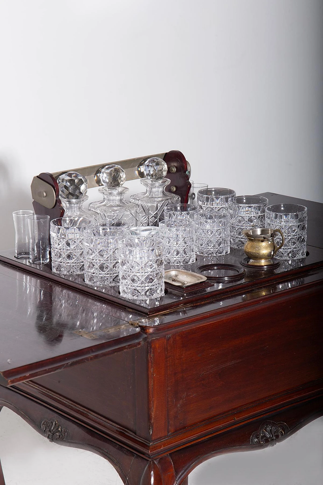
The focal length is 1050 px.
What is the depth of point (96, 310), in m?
1.92
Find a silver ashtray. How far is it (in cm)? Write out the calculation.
Position in the image: (183, 278)
Endpoints: (164, 276), (205, 279)
Apparent size = √((205 - 164)² + (279 - 276)²) = 41 px
Actual size ≈ 7.9 cm
Distance from the camera = focal length × actual size / apparent size = 1050 × 7.9 / 41 = 202.3 cm
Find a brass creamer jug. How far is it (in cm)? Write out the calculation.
Position in the image: (261, 245)
Endpoints: (252, 264), (270, 229)
Apparent size = √((270 - 252)² + (264 - 229)²) = 39 px
Actual size ≈ 7.9 cm
Distance from the camera = focal length × actual size / apparent size = 1050 × 7.9 / 39 = 212.7 cm
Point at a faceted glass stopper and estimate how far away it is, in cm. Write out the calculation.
Position in the image: (72, 186)
Endpoints: (58, 184), (87, 188)
Apparent size = √((87 - 58)² + (188 - 184)²) = 29 px
Actual size ≈ 6.0 cm
Distance from the camera = focal length × actual size / apparent size = 1050 × 6.0 / 29 = 217.2 cm
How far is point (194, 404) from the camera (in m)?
1.97
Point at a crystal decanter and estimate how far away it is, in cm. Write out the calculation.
Position in the image: (153, 193)
Endpoints: (149, 225), (158, 158)
Apparent size = √((158 - 149)² + (225 - 158)²) = 68 px
Actual size ≈ 14.7 cm
Distance from the camera = focal length × actual size / apparent size = 1050 × 14.7 / 68 = 227.0 cm
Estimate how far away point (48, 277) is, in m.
2.12
